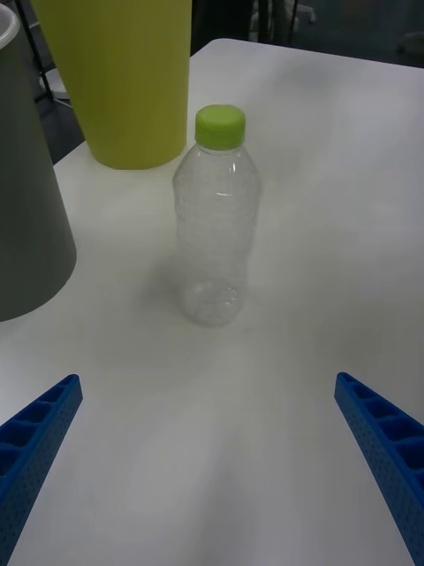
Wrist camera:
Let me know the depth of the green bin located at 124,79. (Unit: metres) Approx. 0.415 metres.
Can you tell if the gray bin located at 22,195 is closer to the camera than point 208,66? Yes.
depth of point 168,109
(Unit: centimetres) Approx. 47.4 centimetres.
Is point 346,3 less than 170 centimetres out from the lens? No.
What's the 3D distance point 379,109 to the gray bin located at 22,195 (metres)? Approx. 0.654 metres.
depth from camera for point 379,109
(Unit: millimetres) Approx. 652 millimetres.
